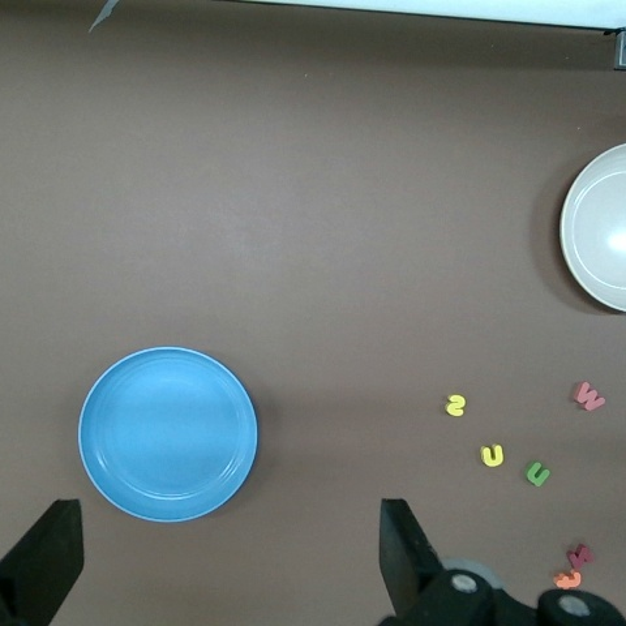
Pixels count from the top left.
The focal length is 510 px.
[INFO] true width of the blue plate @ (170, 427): 19.7 cm
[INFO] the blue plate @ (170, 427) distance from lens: 58.2 cm
